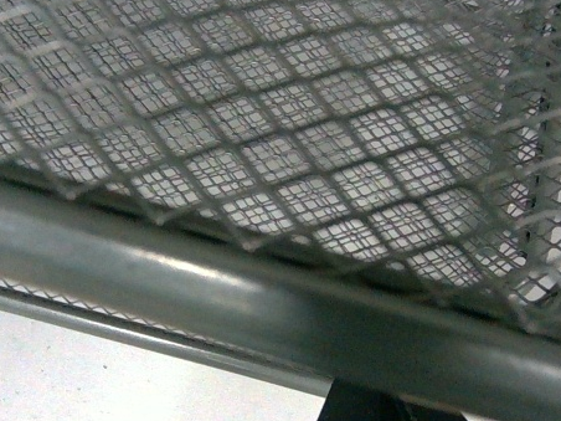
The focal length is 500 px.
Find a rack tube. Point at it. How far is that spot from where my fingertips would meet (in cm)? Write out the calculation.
Where the fingertips would meet: at (349, 332), depth ≈ 10.0 cm
Rack tube: at (224, 288), depth ≈ 6.2 cm
Ahead = object depth - fingertip depth = 6.2 - 10.0 = -3.8 cm
Right of the fingertips ≈ -1.9 cm
Down from the fingertips ≈ -1.4 cm
Distance = √(ahead² + right² + down²) = √((-3.8)² + (-1.9)² + (-1.4)²) = 4.5 cm
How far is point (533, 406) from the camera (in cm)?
6.3
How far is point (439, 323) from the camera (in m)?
0.062
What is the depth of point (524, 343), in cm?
6.3
